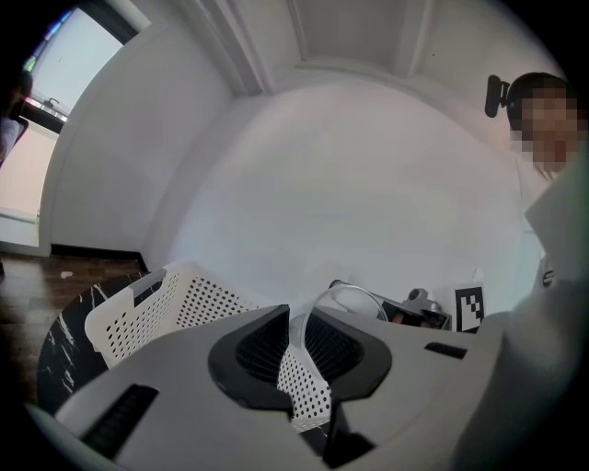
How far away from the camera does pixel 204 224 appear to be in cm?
80.7

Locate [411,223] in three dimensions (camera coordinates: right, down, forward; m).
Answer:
(0.550, -0.060, 0.544)

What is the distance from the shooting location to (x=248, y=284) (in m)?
0.680

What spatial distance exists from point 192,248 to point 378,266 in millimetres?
1090

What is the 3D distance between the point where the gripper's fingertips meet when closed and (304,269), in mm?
533

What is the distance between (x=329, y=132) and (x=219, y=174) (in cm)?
75.3

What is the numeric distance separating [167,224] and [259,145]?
96.7 cm

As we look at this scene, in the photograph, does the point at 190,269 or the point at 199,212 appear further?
the point at 199,212

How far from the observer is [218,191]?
0.814m

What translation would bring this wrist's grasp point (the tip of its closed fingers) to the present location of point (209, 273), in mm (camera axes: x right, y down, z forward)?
(-205, 33, 172)

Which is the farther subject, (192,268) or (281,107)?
(281,107)

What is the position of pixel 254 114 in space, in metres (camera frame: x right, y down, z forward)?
(-0.321, -0.950, 0.858)

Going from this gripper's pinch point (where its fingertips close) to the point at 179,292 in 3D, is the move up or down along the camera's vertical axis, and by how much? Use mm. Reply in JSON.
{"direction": "down", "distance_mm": 78}

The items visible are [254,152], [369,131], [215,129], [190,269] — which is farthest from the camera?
[215,129]

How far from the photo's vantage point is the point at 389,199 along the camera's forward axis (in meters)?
0.582

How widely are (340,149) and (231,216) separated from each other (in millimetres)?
723

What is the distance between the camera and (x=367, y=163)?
2.050 ft

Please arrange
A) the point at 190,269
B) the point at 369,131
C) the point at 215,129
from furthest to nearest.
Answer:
1. the point at 215,129
2. the point at 369,131
3. the point at 190,269

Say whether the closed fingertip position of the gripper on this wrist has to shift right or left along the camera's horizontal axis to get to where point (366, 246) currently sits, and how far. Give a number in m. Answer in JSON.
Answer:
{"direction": "right", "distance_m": 0.312}

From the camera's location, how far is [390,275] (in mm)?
543

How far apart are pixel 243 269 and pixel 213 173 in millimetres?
716

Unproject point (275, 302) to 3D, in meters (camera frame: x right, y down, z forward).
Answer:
(-0.096, 0.323, 0.632)

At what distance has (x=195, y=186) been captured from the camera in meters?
0.883

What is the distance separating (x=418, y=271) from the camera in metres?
0.512

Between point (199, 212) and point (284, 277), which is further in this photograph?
point (199, 212)

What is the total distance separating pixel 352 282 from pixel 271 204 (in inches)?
21.65

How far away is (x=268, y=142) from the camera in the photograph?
780 millimetres
